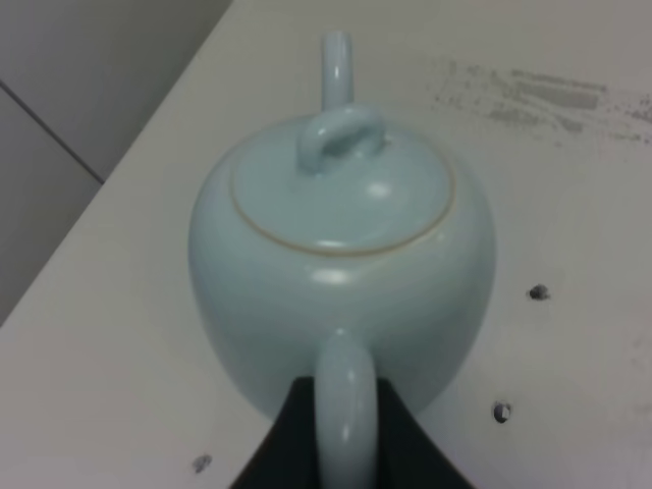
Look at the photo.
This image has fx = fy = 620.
Camera distance of pixel <633, 150>? Report lengths in centimetres. A rough figure will do.
Answer: approx. 39 cm
Camera distance of pixel <129, 348>? Report lengths in centimetres. A rough figure will do.
Answer: approx. 41 cm
Camera distance of pixel <538, 303>? Report lengths in centimetres. A rough figure will do.
Answer: approx. 36 cm
Camera distance of pixel <113, 402>? Report lengths in centimetres. A rough figure will do.
Answer: approx. 40 cm
Camera distance of pixel <333, 396>? Report lengths in centimetres. A rough figure will do.
Answer: approx. 9 cm
